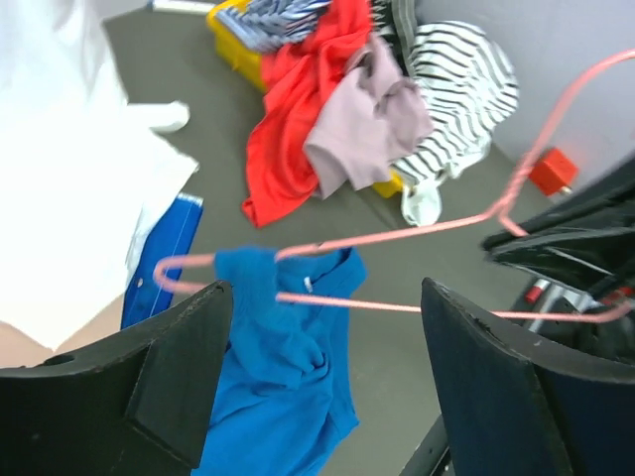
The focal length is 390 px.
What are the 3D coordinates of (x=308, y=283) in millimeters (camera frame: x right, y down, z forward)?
(-17, 52, 455)

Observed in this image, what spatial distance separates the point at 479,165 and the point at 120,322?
59.1cm

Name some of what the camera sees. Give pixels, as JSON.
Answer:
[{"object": "pink wire hanger", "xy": [352, 302]}]

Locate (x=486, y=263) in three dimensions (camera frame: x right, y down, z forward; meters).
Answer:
(0.253, 0.038, 0.595)

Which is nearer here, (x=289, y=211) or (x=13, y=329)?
(x=13, y=329)

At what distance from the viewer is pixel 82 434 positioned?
61mm

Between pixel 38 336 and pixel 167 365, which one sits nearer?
pixel 167 365

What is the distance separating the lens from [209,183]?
1.648ft

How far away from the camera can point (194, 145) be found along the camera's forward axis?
1.692 feet

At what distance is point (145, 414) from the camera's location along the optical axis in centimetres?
8.0

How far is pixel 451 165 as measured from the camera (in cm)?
56.4

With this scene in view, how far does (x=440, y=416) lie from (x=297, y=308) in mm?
236

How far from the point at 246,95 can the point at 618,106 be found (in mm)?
570

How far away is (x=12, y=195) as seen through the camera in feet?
1.208

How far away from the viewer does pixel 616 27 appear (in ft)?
1.770

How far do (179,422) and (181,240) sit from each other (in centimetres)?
38.3

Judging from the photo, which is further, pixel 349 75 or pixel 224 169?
pixel 224 169

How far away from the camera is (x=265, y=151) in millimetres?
520
